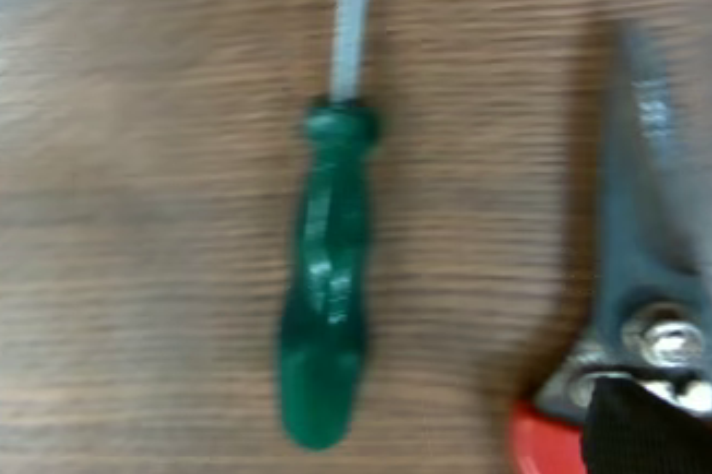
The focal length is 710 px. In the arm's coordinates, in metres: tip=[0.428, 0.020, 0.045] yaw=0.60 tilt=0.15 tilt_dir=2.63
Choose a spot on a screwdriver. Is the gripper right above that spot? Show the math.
Screwdriver: pixel (322, 333)
Spot straight below the gripper: (290, 267)
Gap right in the image ≈ 0.006 m
Gap up in the image ≈ -0.013 m
Image right, in the arm's axes = (cos(yaw), sin(yaw)) = (cos(0.60), sin(0.60)) = (0.825, 0.565)
Image up, in the arm's axes = (-sin(yaw), cos(yaw)) = (-0.565, 0.825)
Move = gap right * image right + gap up * image up = 0.006 * (0.825, 0.565) + (-0.013) * (-0.565, 0.825) = (0.012, -0.007) m
Goal = tip + move = (0.428, 0.020) + (0.012, -0.007) = (0.440, 0.013) m
Distance to move = sqrt(0.012^2 + (-0.007)^2) = 0.014 m
Lined up (within 0.02 m)? 0.014 < 0.02, so yes
